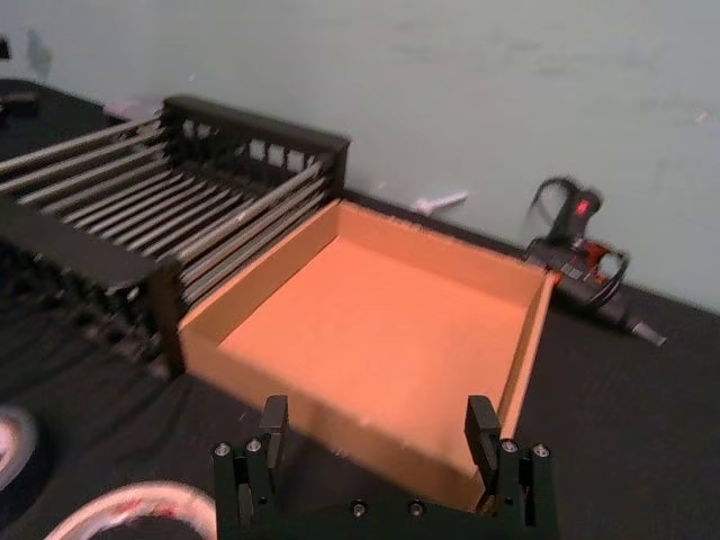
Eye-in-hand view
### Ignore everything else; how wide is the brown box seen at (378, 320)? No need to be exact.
20 centimeters.

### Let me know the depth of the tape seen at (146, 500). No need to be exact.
22 centimeters.

